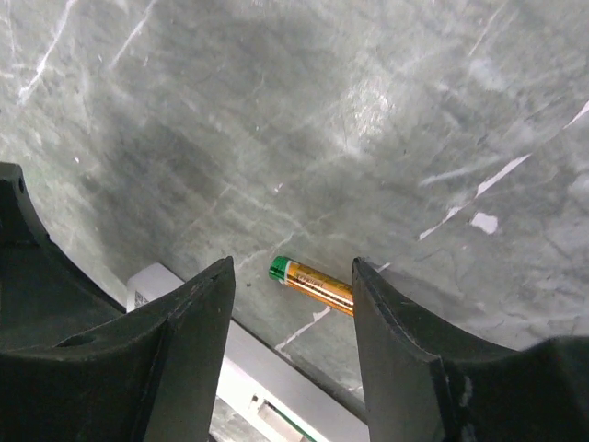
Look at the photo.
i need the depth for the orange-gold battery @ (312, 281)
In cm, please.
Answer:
16.4 cm
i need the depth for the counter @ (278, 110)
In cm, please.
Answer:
14.1 cm
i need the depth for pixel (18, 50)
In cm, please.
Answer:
20.7 cm
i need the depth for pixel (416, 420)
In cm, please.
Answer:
6.1 cm
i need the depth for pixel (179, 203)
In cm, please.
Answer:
19.1 cm
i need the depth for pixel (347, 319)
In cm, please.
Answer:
16.7 cm
